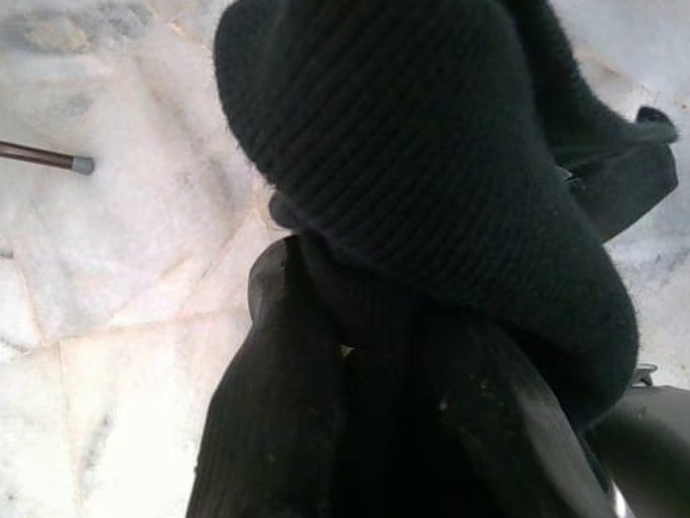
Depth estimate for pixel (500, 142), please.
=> The depth is 5.8cm.
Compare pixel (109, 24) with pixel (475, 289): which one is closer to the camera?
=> Closer: pixel (475, 289)
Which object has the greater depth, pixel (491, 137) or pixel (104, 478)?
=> I'd go with pixel (104, 478).
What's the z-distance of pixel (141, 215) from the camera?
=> It's 73.1cm away.
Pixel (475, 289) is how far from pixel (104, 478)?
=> The distance is about 78.4cm.
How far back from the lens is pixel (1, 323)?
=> It's about 76.8cm away.
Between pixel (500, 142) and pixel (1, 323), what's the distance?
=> roughly 89.9cm
